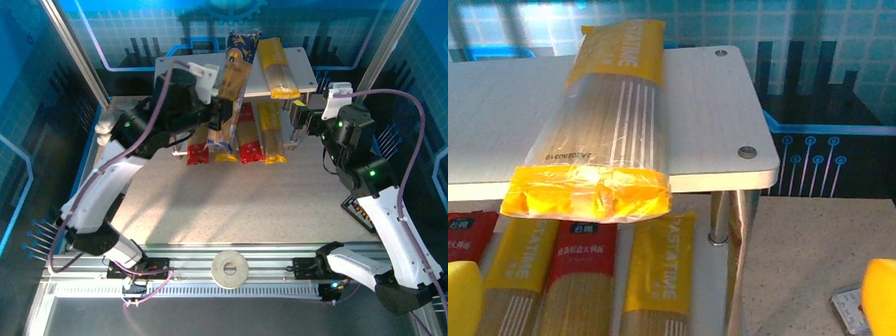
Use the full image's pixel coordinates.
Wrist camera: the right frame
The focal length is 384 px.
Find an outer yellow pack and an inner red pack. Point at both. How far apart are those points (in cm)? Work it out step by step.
Outer yellow pack: at (656, 282), depth ≈ 46.5 cm
Inner red pack: at (578, 282), depth ≈ 47.2 cm
Gap across the image ≈ 9.7 cm
Depth gap = 47.2 − 46.5 = 0.7 cm
Distance = √(gap across the image² + depth gap²) = √(9.7² + 0.7²) = 9.7 cm
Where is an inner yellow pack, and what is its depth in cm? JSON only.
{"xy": [528, 263], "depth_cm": 50.1}
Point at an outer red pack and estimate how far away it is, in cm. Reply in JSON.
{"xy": [454, 237], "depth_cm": 54.0}
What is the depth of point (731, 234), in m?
0.301
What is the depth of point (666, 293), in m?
0.453
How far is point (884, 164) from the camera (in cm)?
63.2
